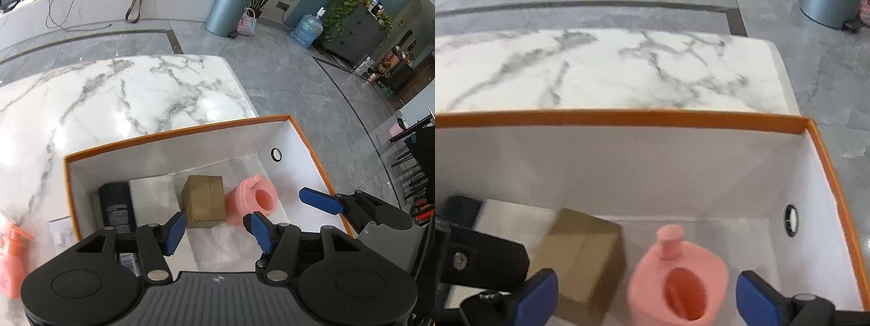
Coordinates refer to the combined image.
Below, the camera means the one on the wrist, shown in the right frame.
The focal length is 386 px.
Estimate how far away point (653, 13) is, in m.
1.356
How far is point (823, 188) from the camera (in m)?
0.209
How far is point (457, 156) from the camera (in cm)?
25.3
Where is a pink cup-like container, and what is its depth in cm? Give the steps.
Location: (680, 297)
Endpoints: (633, 271), (716, 314)
Apparent size = sqrt((716 - 633)**2 + (314 - 271)**2) = 93 px
Real size ~ 5.3 cm
Depth = focal length * real size / apparent size = 386 * 5.3 / 93 = 22.0 cm
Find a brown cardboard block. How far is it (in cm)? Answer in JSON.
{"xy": [582, 266], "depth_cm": 22.8}
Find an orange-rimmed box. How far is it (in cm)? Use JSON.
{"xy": [593, 119], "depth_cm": 23.0}
